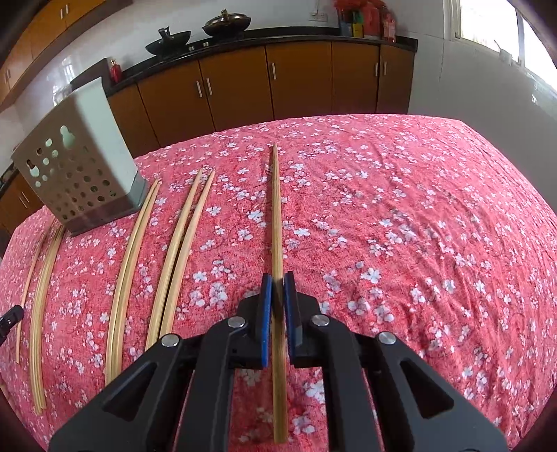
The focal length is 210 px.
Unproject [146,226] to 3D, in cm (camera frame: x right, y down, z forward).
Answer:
(-12.4, 0.0, 17.6)

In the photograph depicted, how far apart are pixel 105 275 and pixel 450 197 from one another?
34.1 cm

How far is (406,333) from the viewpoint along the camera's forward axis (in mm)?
100

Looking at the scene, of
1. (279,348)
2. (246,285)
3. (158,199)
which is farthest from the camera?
(158,199)

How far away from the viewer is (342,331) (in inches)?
2.58

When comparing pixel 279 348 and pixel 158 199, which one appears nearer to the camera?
pixel 279 348

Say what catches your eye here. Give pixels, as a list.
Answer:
- holder [80,167]

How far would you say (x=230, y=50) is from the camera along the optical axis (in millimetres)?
863

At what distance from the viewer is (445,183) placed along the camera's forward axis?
0.18 m

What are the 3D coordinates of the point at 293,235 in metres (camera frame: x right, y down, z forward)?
(0.011, 0.007, 0.156)

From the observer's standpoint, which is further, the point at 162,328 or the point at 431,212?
the point at 431,212

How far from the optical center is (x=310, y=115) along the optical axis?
1303mm

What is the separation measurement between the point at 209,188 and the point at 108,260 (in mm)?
123

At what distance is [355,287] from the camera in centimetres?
12.4

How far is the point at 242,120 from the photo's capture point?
3.991 ft

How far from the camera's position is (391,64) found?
1.06 meters

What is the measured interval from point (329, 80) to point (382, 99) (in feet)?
1.61

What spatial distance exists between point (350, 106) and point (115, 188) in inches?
60.97
